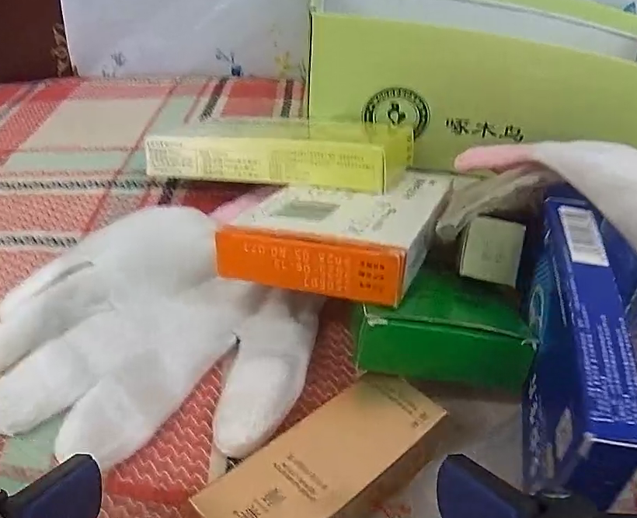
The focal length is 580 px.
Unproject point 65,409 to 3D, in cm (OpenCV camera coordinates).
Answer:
(-9.0, 5.3, 18.8)

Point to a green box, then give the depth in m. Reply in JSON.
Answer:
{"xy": [438, 331], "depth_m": 0.178}

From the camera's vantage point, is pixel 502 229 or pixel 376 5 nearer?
pixel 502 229

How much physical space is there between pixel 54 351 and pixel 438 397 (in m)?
0.142

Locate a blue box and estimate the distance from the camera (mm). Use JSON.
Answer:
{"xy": [586, 339], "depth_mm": 142}

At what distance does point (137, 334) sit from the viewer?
20.7 centimetres

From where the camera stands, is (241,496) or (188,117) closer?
(241,496)

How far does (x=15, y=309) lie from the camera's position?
0.198 meters

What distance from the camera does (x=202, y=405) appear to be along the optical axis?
0.645 ft

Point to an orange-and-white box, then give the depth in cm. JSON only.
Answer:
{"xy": [329, 246], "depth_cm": 18.3}

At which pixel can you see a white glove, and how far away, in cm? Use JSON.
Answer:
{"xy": [135, 339], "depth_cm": 20.5}

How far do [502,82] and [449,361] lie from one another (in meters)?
0.174

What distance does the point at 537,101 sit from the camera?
0.293 metres

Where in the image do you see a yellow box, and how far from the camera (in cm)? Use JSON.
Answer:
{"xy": [275, 156], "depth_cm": 25.1}

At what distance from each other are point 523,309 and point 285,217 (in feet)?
0.301

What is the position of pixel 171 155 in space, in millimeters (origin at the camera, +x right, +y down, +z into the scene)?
(-70, -50, 269)

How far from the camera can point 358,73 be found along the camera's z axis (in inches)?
11.35

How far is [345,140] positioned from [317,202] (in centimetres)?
4.0

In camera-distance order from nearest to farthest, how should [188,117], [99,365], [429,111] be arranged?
[99,365]
[429,111]
[188,117]

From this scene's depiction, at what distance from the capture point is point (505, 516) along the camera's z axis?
9.6 centimetres

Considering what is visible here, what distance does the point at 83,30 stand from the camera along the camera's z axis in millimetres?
415

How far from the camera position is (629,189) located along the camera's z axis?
0.180 meters

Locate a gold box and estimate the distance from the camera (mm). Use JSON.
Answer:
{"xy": [314, 487], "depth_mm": 150}
